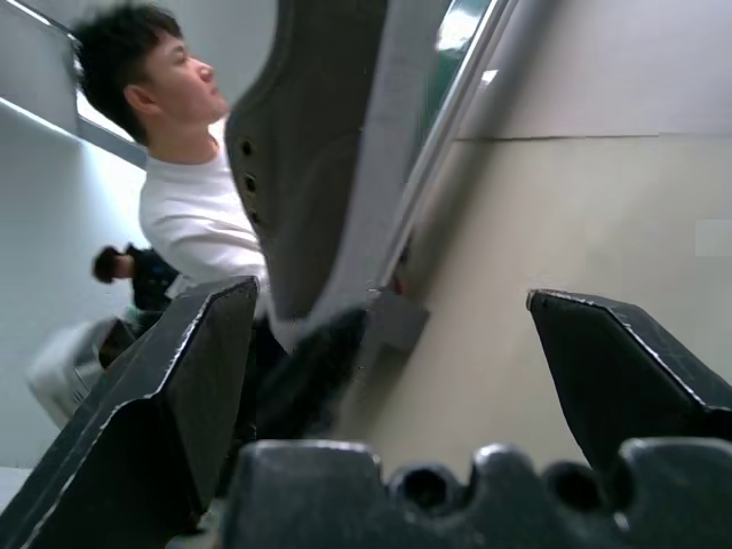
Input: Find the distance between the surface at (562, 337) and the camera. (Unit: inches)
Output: Looking through the camera, the surface at (562, 337) is about 3.5 inches away.
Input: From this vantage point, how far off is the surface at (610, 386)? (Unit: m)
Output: The range from the camera to the surface at (610, 386) is 0.075 metres.
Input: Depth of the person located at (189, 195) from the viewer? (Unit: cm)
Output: The distance between the lens and the person located at (189, 195) is 91.2 centimetres.
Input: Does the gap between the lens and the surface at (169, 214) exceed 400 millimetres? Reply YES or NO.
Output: YES
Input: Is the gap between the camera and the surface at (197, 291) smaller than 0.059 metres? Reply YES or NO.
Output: NO
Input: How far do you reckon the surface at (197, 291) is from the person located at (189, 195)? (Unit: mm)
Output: The surface at (197, 291) and the person located at (189, 195) are 906 millimetres apart.
